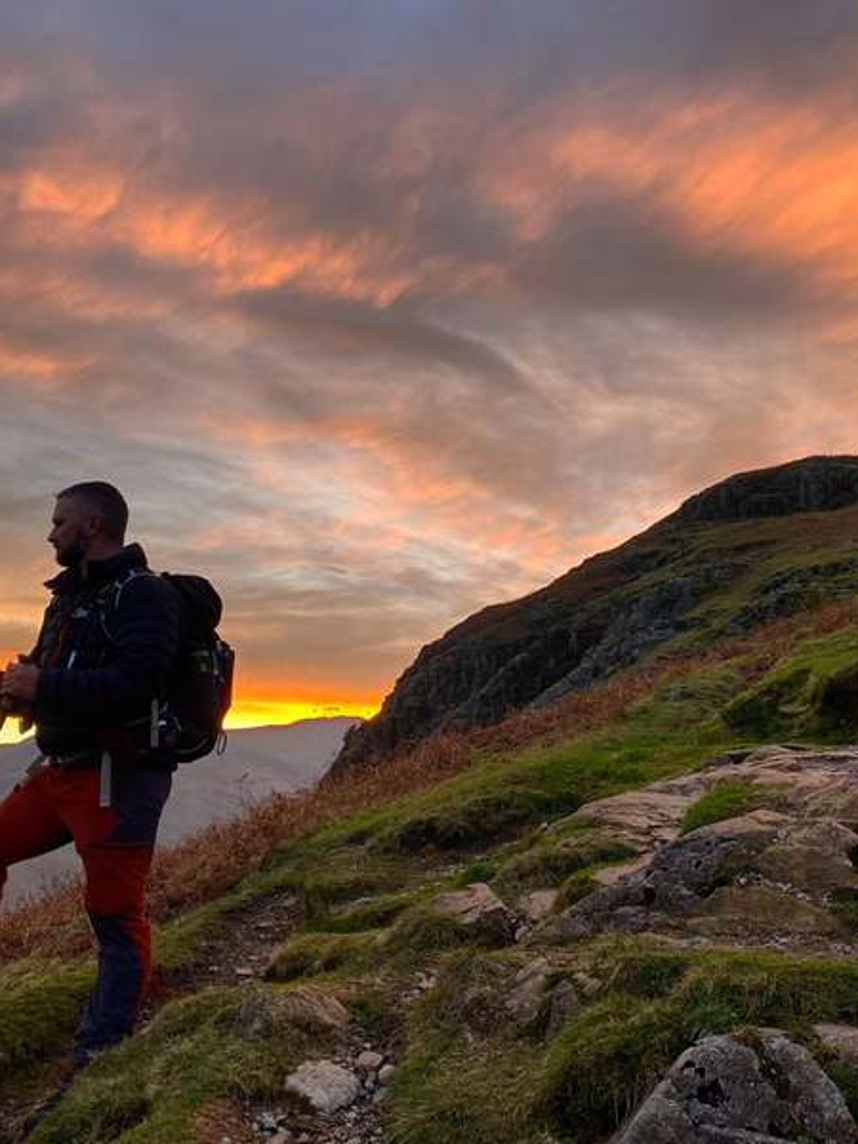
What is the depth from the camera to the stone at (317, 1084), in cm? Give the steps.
Opposite edges: (296, 1068), (353, 1102)
Actual size across the line of sight ~ 33.2 cm
Size in the image = sqrt((353 - 296)**2 + (1102 - 1068)**2) = 66 px
Focal length ~ 840 px
Depth = focal length * actual size / size in the image = 840 * 33.2 / 66 = 422.5 cm
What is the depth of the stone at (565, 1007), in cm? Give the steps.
Opposite edges: (565, 980), (554, 1038)
Actual size across the line of sight ~ 27.9 cm
Size in the image = sqrt((565 - 554)**2 + (1038 - 980)**2) = 59 px
Depth = focal length * actual size / size in the image = 840 * 27.9 / 59 = 397.2 cm
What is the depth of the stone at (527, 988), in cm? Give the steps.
Opposite edges: (542, 956), (518, 1027)
Actual size across the line of sight ~ 37.9 cm
Size in the image = sqrt((542 - 518)**2 + (1027 - 956)**2) = 75 px
Depth = focal length * actual size / size in the image = 840 * 37.9 / 75 = 424.5 cm
